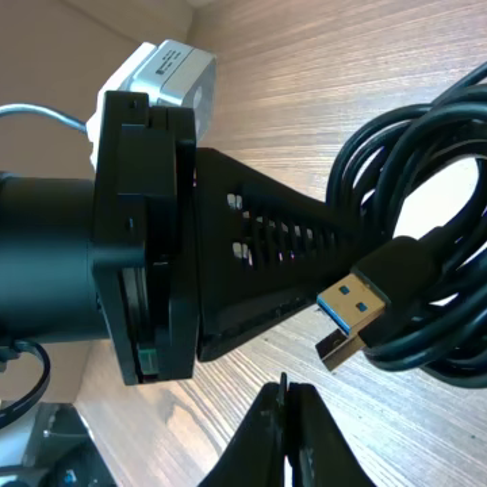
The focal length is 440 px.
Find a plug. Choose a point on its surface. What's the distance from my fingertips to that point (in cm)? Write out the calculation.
Where the fingertips would meet: pixel (289, 403), depth ~ 9.5 cm
Plug: pixel (371, 299), depth ~ 12.5 cm
Forward = object depth - fingertip depth = 12.5 - 9.5 = 3.0 cm
Right of the fingertips ~ 2.3 cm
Down from the fingertips ~ -1.9 cm
Total distance = sqrt(forward**2 + right**2 + down**2) = sqrt(3.0**2 + 2.3**2 + (-1.9)**2) = 4.2 cm
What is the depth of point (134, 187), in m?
0.12
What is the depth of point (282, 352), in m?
0.46
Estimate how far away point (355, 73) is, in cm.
47.3
